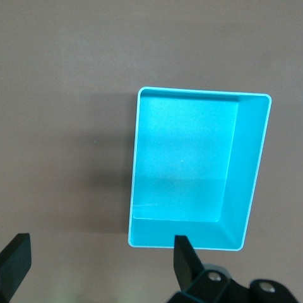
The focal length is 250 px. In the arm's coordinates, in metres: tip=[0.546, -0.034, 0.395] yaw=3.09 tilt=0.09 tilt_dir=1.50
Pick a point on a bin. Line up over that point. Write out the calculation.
Bin: pixel (195, 164)
Where the gripper would land: (114, 143)
Offset right in the image ≈ 0.186 m
Offset up in the image ≈ -0.052 m
Image right, in the arm's axes = (cos(yaw), sin(yaw)) = (cos(3.09), sin(3.09)) = (-0.999, 0.052)
Image up, in the arm's axes = (-sin(yaw), cos(yaw)) = (-0.052, -0.999)
Move = offset right * image right + offset up * image up = 0.186 * (-0.999, 0.052) + (-0.052) * (-0.052, -0.999) = (-0.183, 0.062) m
Target = tip + move = (0.546, -0.034) + (-0.183, 0.062) = (0.363, 0.028) m
Distance to move = sqrt((-0.183)^2 + 0.062^2) = 0.193 m
Lined up before moving (within 0.02 m)? 0.193 >= 0.02, so no
